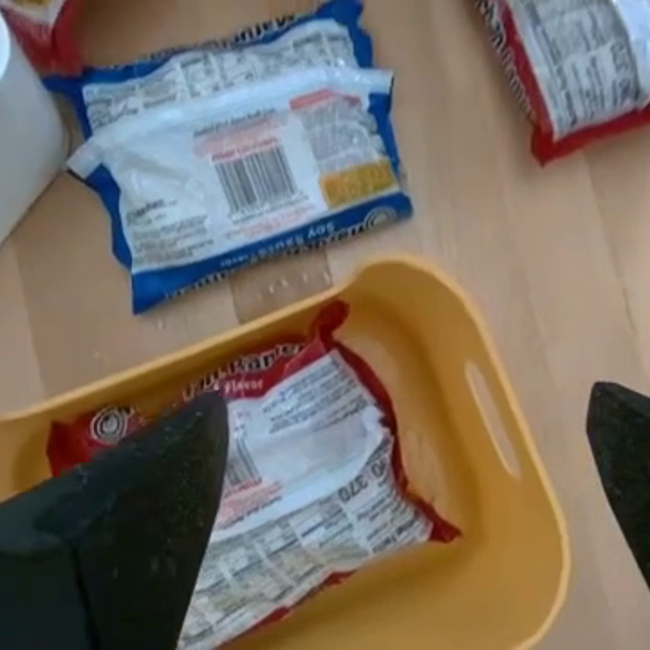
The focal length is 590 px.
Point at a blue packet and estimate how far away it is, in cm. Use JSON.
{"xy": [246, 174], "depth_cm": 25.0}
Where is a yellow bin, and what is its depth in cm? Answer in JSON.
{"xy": [466, 594], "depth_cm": 23.5}
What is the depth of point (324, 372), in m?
0.23
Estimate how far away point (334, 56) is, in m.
0.27
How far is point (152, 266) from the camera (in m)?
0.25
